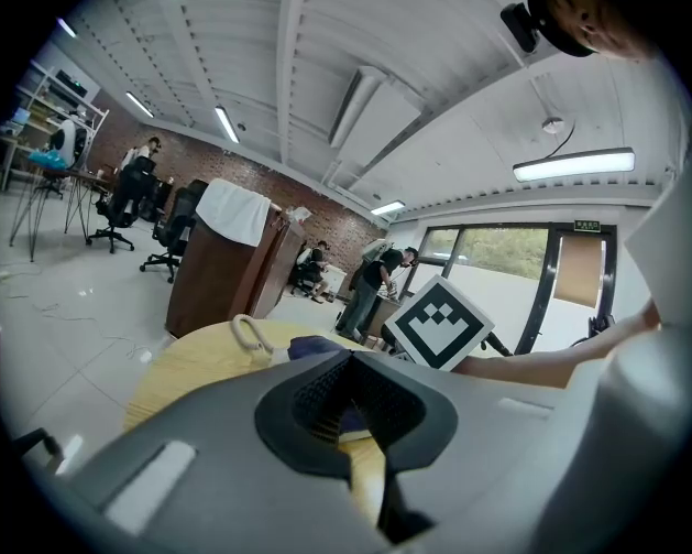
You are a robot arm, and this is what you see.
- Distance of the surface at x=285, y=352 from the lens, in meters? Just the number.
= 0.25
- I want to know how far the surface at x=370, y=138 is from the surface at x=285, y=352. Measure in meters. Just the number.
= 2.49
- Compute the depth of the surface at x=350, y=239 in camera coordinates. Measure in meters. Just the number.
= 4.42
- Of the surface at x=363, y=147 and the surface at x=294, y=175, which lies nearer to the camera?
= surface at x=363, y=147
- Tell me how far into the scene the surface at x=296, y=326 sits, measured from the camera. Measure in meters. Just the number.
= 0.47
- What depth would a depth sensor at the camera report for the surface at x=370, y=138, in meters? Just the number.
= 1.76
